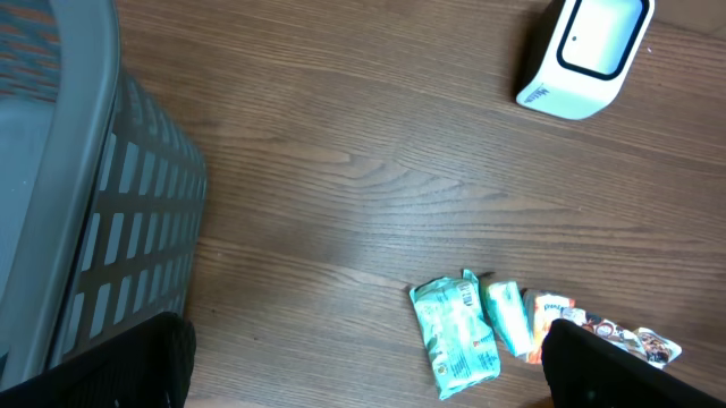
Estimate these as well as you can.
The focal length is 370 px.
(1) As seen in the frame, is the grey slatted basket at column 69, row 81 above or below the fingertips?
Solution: above
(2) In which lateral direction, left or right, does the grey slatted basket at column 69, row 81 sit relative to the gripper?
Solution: left
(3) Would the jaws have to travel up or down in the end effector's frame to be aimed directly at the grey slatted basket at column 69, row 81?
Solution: up
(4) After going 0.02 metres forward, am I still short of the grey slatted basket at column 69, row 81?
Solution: yes
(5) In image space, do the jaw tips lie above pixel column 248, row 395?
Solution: yes
